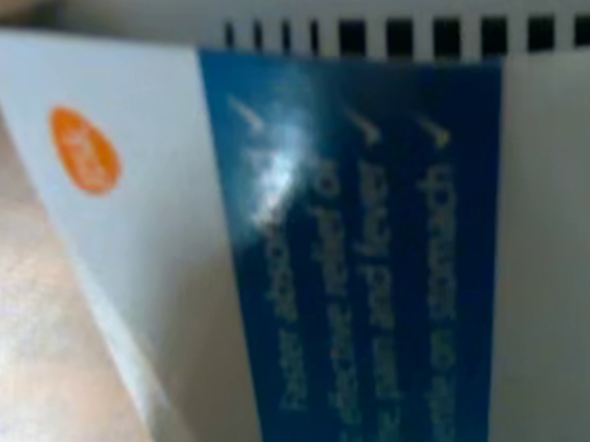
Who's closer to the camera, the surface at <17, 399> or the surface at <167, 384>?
the surface at <167, 384>
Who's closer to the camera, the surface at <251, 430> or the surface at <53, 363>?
the surface at <251, 430>
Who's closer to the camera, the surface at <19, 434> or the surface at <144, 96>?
the surface at <144, 96>
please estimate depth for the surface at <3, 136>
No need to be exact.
approximately 221 millimeters
